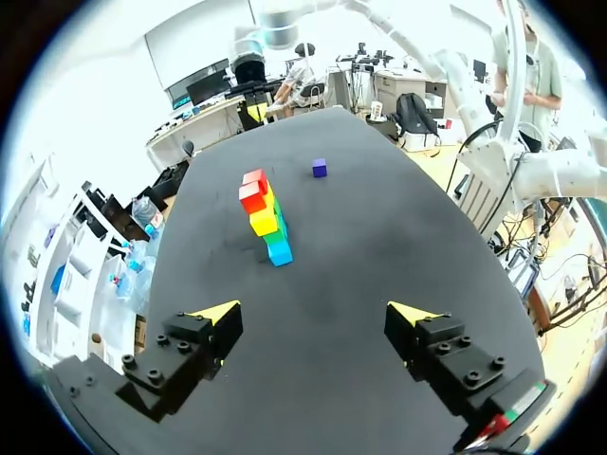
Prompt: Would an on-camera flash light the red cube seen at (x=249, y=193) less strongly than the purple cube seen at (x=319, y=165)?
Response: no

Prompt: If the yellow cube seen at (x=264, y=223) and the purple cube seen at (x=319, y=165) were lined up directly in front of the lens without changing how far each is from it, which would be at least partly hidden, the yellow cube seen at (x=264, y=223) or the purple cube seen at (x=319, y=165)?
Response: the purple cube

